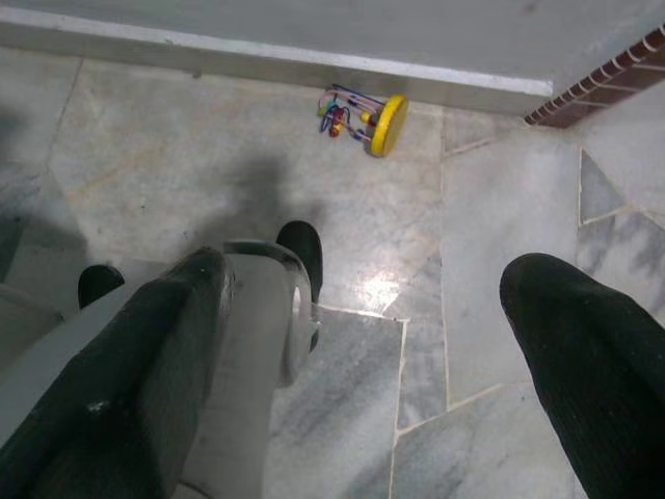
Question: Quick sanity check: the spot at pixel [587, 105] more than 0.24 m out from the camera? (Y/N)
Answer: Y.

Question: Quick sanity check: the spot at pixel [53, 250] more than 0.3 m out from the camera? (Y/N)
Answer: Y.

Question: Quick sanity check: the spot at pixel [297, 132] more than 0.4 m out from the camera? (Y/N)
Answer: Y.

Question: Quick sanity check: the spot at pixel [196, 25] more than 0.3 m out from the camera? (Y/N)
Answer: Y.

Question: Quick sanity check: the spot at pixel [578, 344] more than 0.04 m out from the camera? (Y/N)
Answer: Y.

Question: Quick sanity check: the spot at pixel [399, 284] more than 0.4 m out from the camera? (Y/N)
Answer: Y.

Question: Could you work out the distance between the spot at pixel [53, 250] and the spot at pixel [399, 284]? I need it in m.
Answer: 0.523 m.

